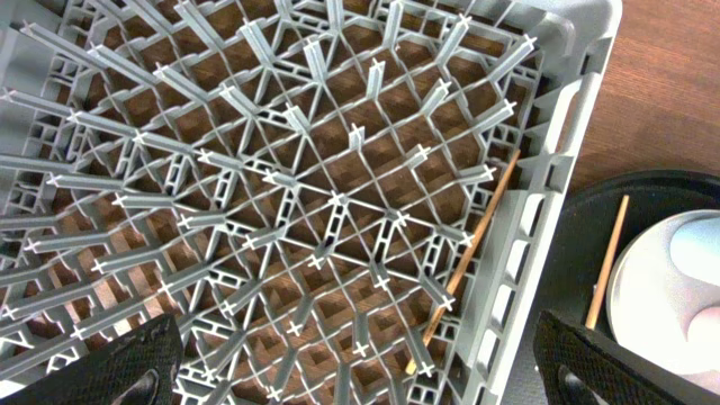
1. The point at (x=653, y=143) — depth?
37.9 cm
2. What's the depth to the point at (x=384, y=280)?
34.4 cm
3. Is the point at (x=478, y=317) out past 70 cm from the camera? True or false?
False
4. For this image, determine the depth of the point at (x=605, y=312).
37.2 cm
